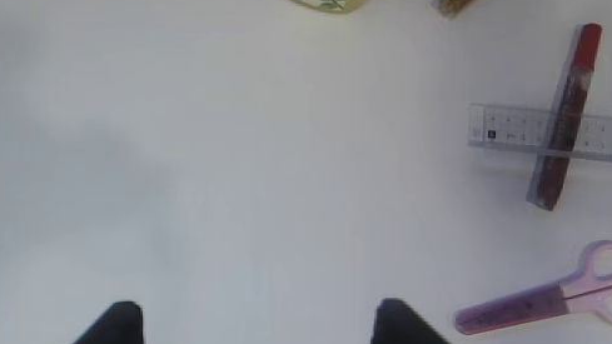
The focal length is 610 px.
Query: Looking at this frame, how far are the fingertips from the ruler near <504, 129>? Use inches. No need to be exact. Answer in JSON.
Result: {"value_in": 13}
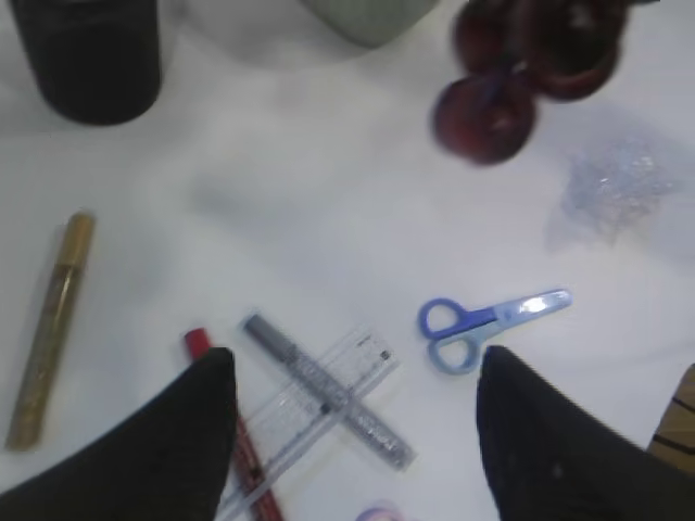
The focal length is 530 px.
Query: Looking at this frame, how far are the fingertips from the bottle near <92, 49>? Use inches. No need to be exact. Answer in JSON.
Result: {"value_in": 11}
